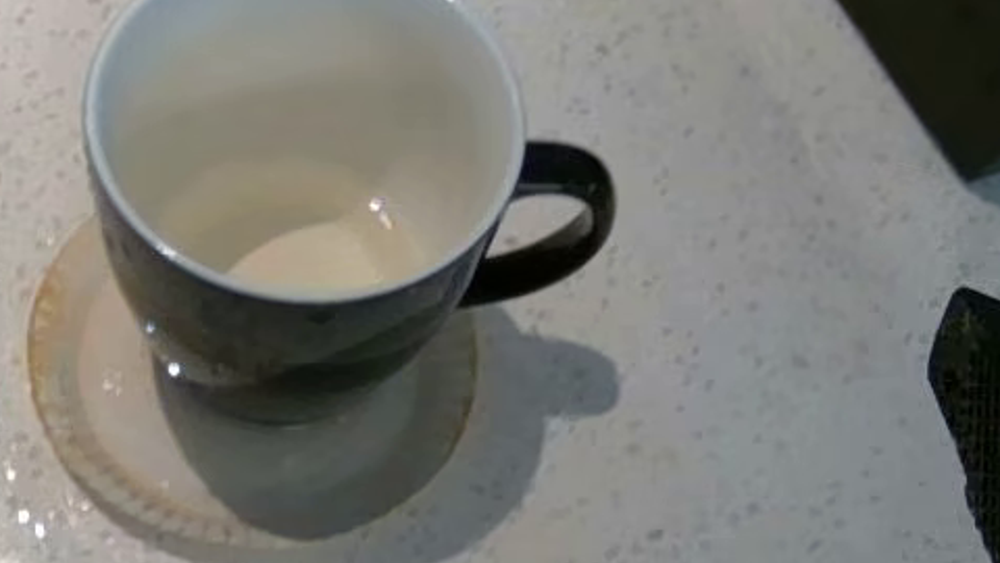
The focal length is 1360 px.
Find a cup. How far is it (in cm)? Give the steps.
Pixel: (311, 157)
Endpoints: (116, 274), (497, 51)
Span in the image = √((497 − 116)² + (274 − 51)²) = 441 px
True span ≈ 9.5 cm
Distance = focal length × true span ÷ span in the image = 1360 × 9.5 ÷ 441 = 29.3 cm
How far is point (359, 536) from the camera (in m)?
0.35
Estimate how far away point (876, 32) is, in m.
0.42
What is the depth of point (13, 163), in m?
0.38
